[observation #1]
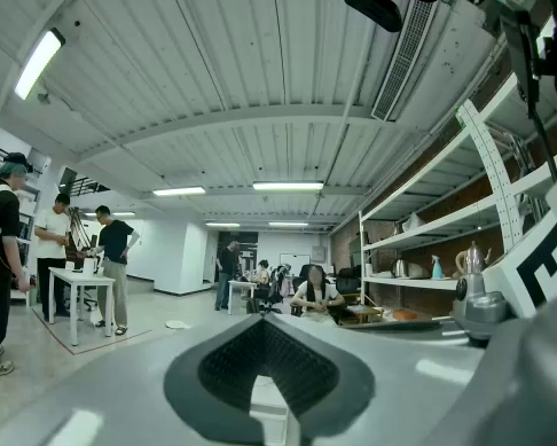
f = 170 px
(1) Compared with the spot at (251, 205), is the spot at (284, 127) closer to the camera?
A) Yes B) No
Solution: A
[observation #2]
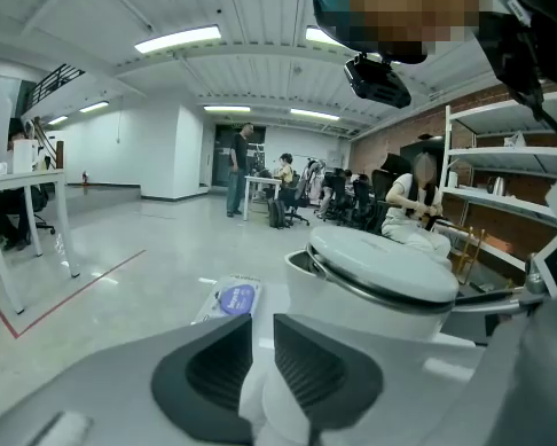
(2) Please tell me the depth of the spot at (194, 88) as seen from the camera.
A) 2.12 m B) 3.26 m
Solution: B
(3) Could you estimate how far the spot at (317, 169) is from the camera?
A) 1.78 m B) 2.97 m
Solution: B
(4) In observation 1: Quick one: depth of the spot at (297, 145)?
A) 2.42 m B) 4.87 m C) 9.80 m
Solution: A
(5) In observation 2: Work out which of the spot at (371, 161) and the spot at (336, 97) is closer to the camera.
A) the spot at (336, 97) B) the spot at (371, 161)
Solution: A
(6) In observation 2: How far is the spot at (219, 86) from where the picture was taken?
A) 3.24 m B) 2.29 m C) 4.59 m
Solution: A
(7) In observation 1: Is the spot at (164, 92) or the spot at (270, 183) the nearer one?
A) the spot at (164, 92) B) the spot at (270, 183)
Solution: A
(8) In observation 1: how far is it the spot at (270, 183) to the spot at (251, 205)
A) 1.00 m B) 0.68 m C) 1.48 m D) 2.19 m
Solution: D
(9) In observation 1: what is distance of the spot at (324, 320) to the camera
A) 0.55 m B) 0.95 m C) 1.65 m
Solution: C
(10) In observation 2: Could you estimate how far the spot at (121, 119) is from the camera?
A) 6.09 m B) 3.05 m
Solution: B
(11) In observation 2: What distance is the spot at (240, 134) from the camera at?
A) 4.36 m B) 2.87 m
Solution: B
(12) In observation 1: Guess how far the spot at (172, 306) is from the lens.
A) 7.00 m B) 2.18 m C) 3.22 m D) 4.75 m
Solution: C
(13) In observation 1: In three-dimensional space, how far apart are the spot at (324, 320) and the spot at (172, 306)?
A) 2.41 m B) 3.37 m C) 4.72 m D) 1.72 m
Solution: B
